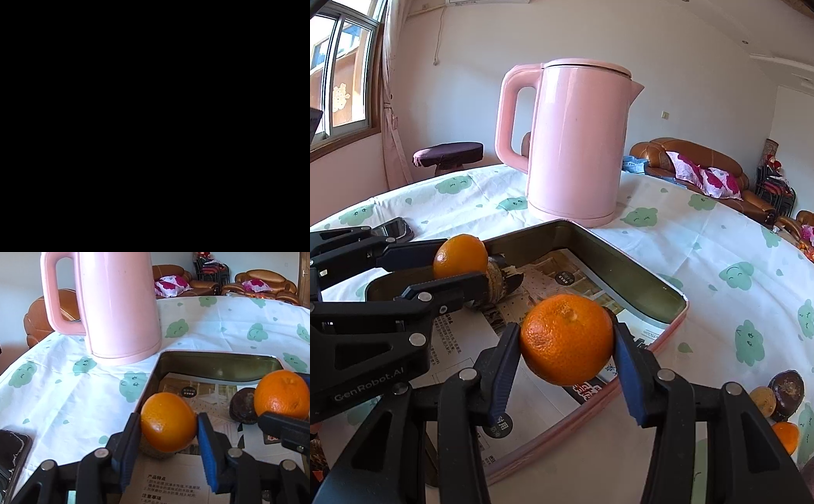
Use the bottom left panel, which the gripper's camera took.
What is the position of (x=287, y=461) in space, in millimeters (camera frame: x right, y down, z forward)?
(59, 39, 61)

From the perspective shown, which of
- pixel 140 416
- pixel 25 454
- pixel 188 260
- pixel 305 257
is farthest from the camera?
pixel 188 260

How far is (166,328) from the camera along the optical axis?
0.383 metres

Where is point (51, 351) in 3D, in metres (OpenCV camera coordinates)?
(-0.206, -0.051, 0.319)

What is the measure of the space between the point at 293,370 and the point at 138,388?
23.9cm

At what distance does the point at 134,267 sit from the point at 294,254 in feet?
14.307

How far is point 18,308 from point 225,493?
93.28 inches

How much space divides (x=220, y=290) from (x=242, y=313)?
338.6 centimetres

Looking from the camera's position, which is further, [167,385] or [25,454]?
[167,385]

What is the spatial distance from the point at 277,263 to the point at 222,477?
444.6 centimetres

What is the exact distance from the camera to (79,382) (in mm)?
263

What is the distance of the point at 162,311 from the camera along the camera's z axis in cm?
39.7

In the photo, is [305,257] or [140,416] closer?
[140,416]

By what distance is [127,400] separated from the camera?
22.5 centimetres

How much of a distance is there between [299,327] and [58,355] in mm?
549

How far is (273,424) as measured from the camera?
0.096m

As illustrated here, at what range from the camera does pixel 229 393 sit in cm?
21.1

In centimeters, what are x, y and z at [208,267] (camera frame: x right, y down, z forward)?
(112.1, -238.3, 332.0)

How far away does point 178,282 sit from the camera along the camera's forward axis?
2687 mm

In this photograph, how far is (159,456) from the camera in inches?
5.98

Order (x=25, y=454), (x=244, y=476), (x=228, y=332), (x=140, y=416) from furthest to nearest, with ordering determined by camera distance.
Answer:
(x=228, y=332) → (x=25, y=454) → (x=140, y=416) → (x=244, y=476)

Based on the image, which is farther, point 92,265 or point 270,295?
point 270,295

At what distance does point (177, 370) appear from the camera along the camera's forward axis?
23.8cm
